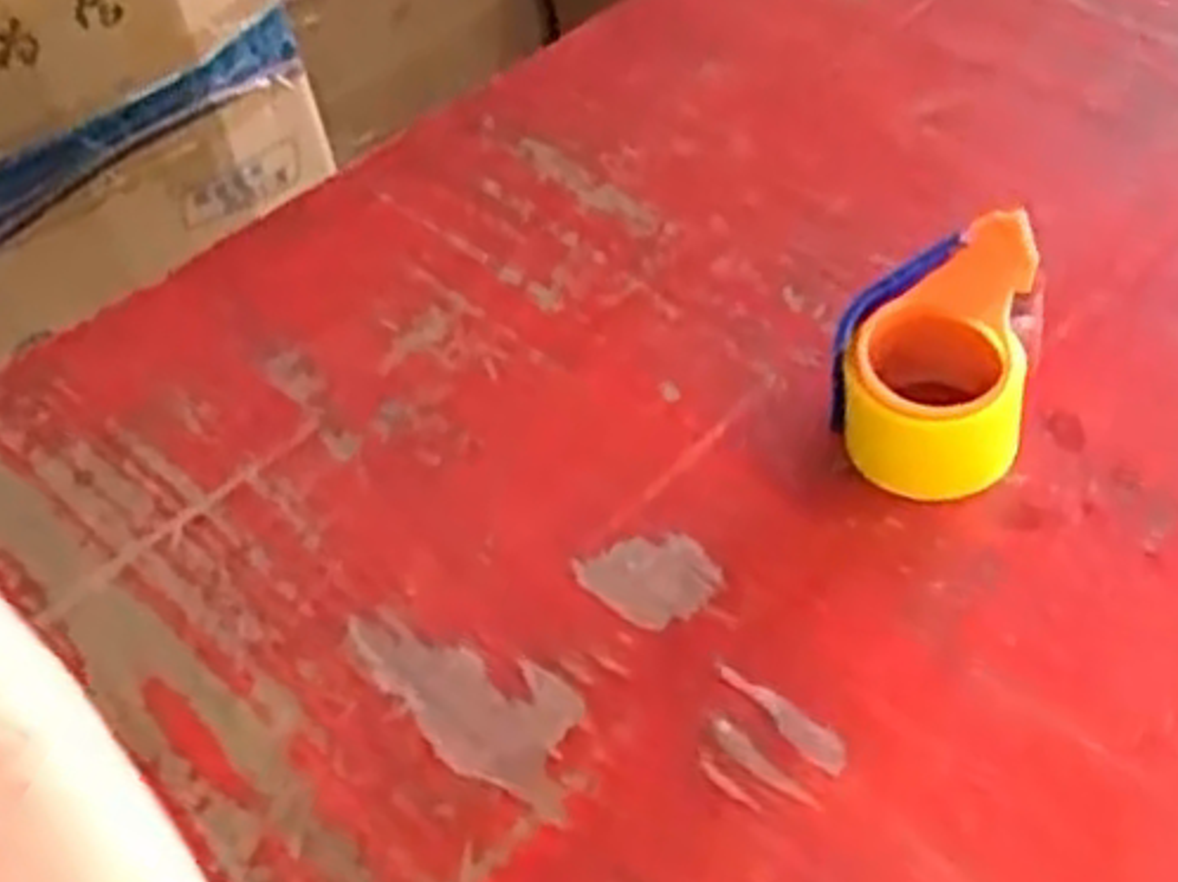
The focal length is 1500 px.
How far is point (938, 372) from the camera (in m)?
0.76
